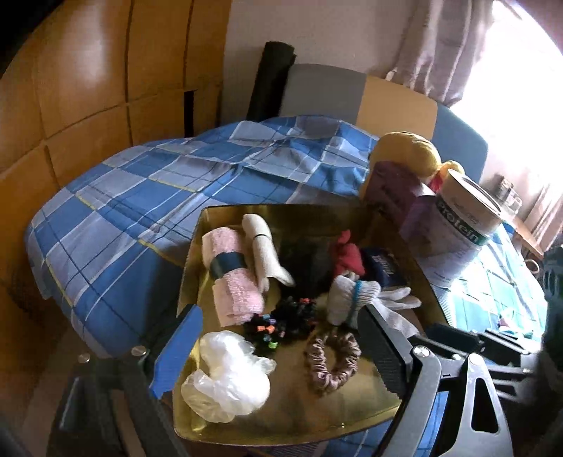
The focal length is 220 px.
Query: What is the depth value of the pink satin scrunchie @ (313, 359)?
Result: 7 inches.
Query: depth of the pink towel roll @ (232, 278)
Result: 8 inches.
Query: How much distance separates the camera from the gold tray @ (299, 418)?
Result: 6 inches.
Query: Looking at this photo, would you say the purple box @ (398, 196) is nearer to the camera than the white cloth roll @ (262, 245)?
Result: No.
Query: Between the yellow plush toy @ (408, 154) and point (315, 113), how much farther out is the latter?
Result: 23 inches.
Query: Taking 4 inches as the threshold, is the white glove @ (352, 299) beyond it from the camera?
Result: Yes.
